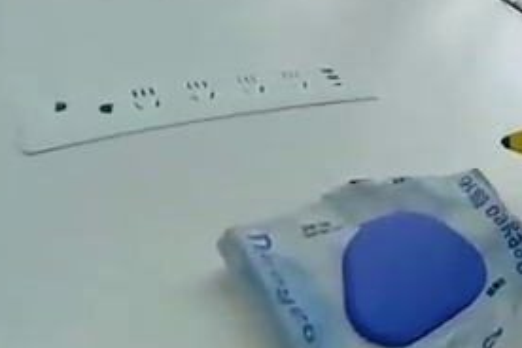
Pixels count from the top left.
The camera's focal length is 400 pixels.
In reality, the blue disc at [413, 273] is 7.3 cm wide.
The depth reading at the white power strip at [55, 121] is 21.4 cm.
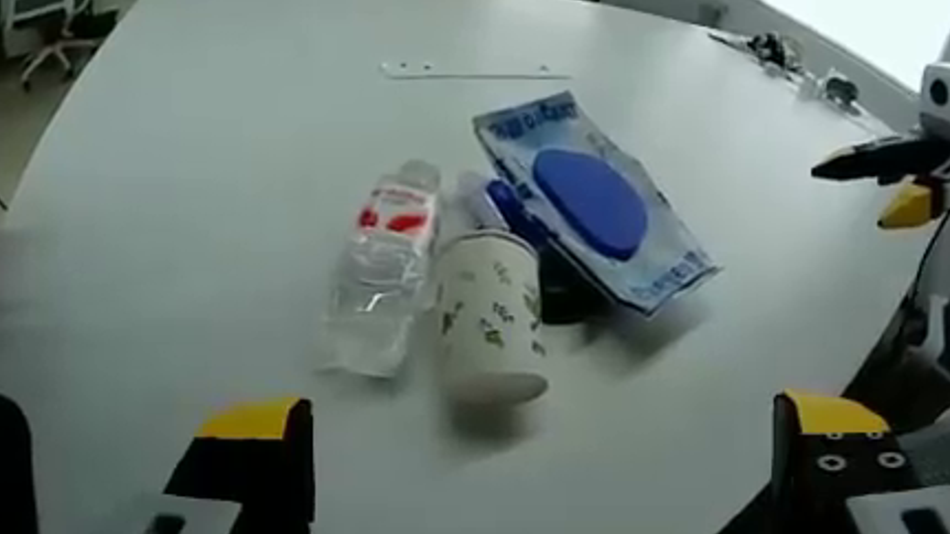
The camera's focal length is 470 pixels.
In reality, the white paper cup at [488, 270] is 5.5 cm wide.
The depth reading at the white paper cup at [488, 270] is 24.4 cm.
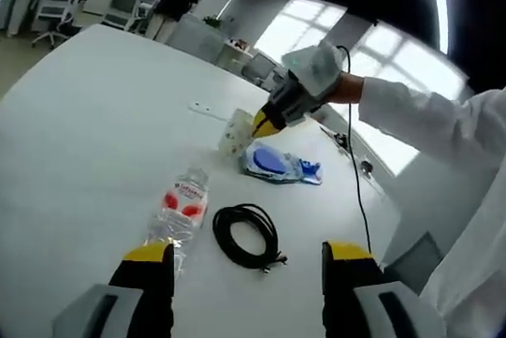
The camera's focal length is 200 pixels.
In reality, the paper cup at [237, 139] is 5.2 cm wide.
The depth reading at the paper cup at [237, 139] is 36.1 cm.
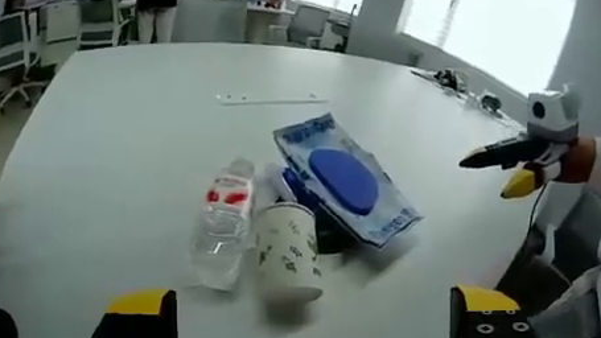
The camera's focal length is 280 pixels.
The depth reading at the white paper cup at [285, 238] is 23.8 cm.
